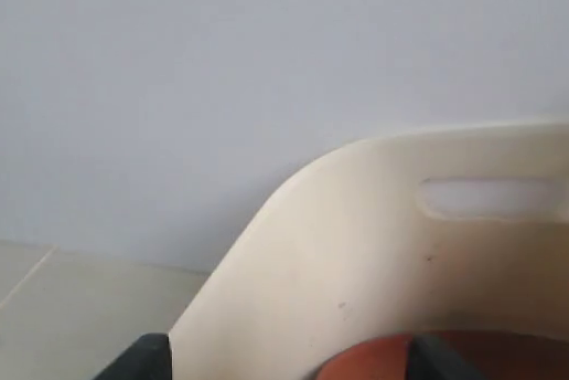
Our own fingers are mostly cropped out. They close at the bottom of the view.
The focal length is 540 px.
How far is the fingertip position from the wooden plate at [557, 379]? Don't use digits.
Eighteen centimetres
